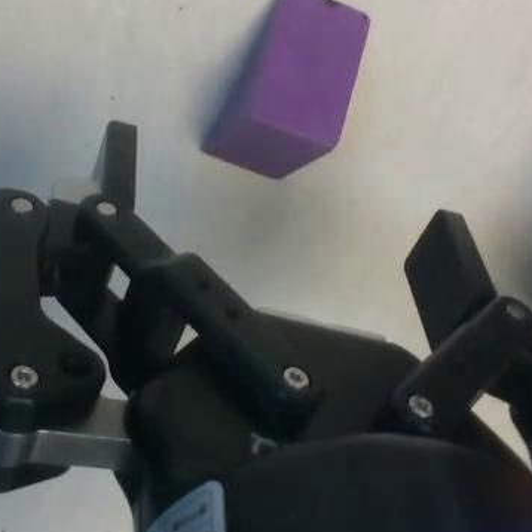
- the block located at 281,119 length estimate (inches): 2.2
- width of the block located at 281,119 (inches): 1.3
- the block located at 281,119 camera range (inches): 10.2
